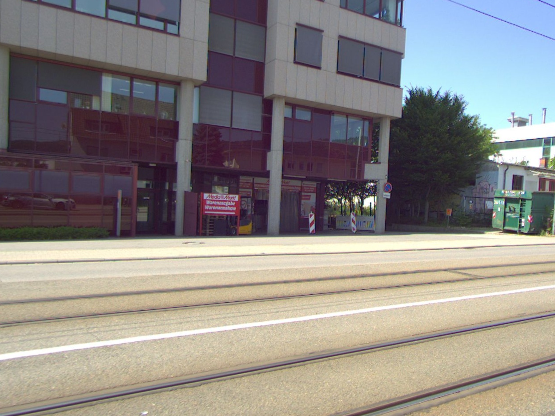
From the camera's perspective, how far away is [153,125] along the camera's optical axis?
2107cm

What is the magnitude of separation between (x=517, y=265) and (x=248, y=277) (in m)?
6.37

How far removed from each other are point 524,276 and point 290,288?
15.6ft

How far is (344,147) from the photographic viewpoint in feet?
87.0

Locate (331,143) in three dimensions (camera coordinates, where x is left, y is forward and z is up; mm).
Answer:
(-3189, 25979, 3699)

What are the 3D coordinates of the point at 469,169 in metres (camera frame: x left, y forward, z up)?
(-13.12, 29.52, 2.53)

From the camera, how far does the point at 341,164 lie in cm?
2634

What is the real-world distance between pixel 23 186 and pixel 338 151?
54.2 feet

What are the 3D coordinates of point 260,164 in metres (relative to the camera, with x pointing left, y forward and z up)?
(0.89, 23.86, 2.27)

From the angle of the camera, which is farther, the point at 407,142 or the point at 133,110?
the point at 407,142

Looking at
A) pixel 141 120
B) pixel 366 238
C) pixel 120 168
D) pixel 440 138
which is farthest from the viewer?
pixel 440 138

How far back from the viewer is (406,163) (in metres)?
29.6

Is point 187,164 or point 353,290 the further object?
point 187,164

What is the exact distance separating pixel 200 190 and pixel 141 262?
1159 centimetres

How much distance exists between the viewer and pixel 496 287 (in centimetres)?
720

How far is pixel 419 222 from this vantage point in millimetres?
31171

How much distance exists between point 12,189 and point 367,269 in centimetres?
1446

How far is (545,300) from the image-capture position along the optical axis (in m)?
6.27

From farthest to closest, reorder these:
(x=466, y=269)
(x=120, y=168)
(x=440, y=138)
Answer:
1. (x=440, y=138)
2. (x=120, y=168)
3. (x=466, y=269)

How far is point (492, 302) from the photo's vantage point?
6.02 m

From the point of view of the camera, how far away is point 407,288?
21.8ft

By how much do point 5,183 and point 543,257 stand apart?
59.4 ft
